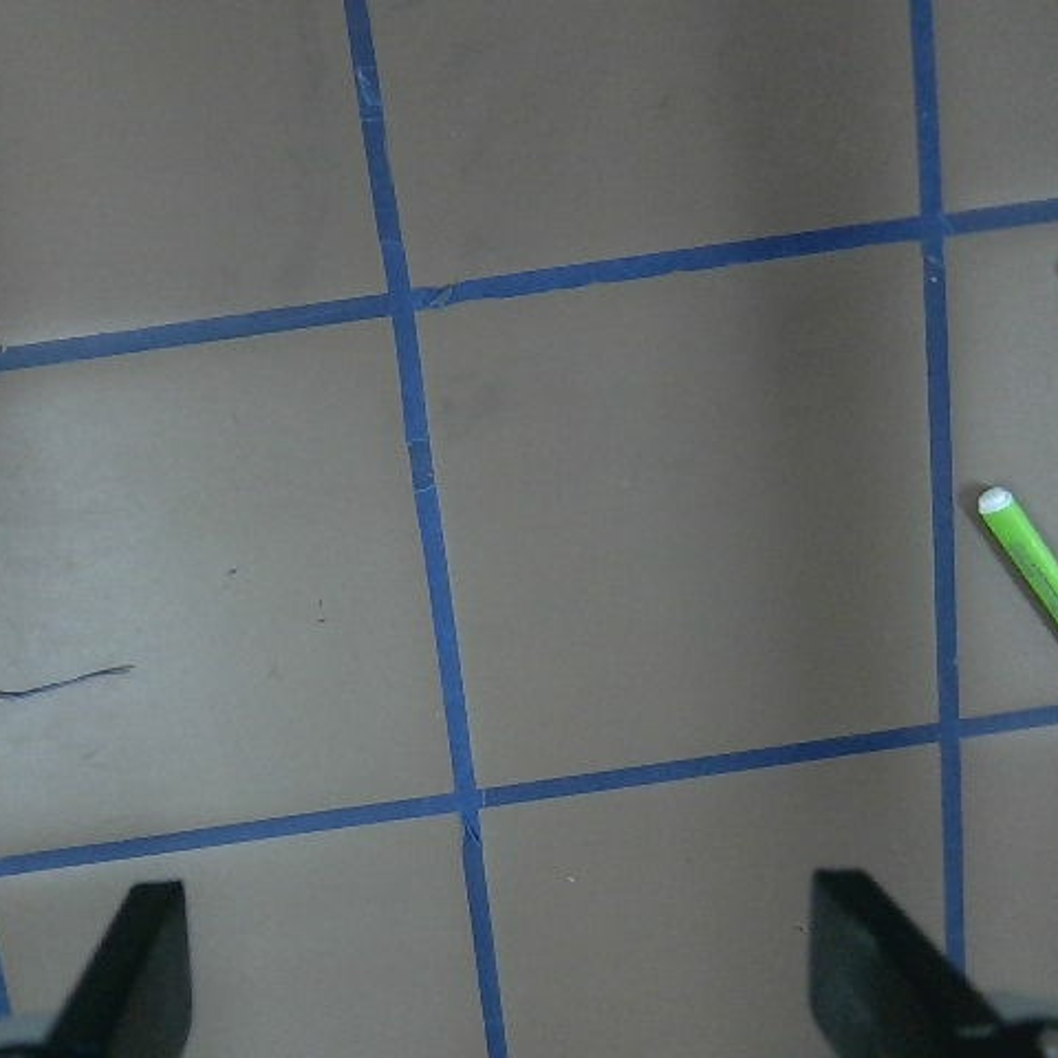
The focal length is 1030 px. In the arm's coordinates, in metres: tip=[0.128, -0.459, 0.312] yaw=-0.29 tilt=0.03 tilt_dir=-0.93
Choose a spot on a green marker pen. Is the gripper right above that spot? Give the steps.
Green marker pen: at (1001, 512)
Going straight down, the gripper lands at: (427, 565)
Offset right in the image ≈ 0.261 m
Offset up in the image ≈ 0.021 m
Image right, in the arm's axes = (cos(yaw), sin(yaw)) = (cos(-0.29), sin(-0.29)) = (0.958, -0.286)
Image up, in the arm's axes = (-sin(yaw), cos(yaw)) = (0.286, 0.958)
Move = offset right × image right + offset up × image up = 0.261 × (0.958, -0.286) + 0.021 × (0.286, 0.958) = (0.256, -0.055) m
New position = tip + move = (0.128, -0.459) + (0.256, -0.055) = (0.384, -0.514) m
Length of the move = √(0.256² + (-0.055)²) = 0.262 m
Lined up (within 0.02 m)? 0.262 ≥ 0.02, so no
